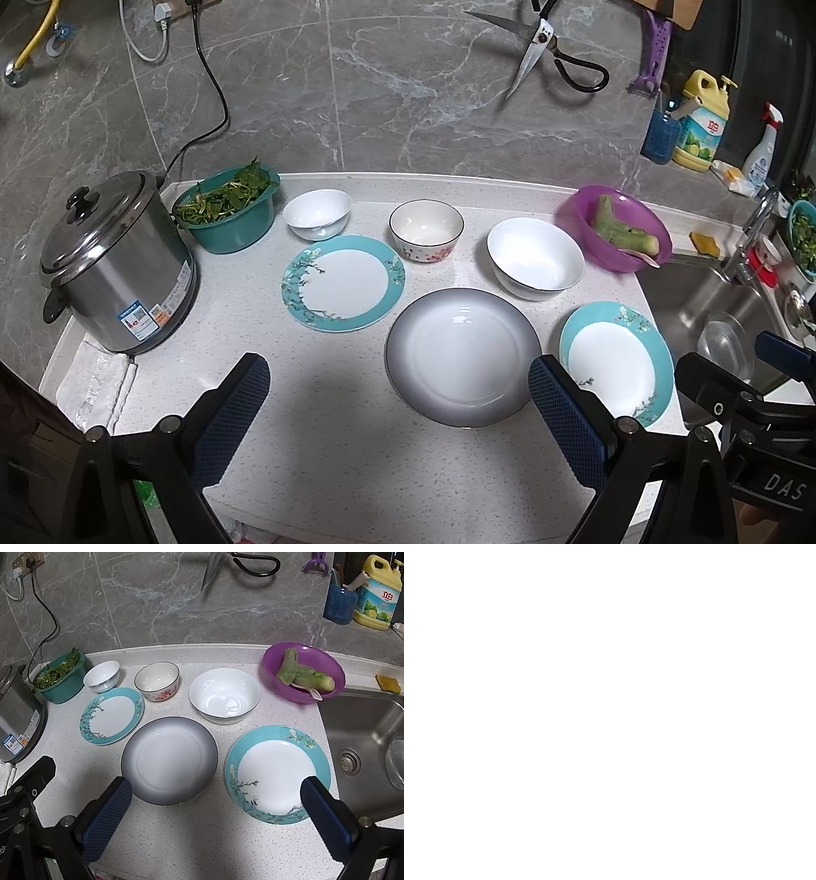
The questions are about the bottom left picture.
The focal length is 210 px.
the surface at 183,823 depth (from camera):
30.7 cm
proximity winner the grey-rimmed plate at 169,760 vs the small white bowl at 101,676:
the grey-rimmed plate
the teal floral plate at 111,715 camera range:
47.4 cm
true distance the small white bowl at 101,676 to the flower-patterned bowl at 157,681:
18.2 cm
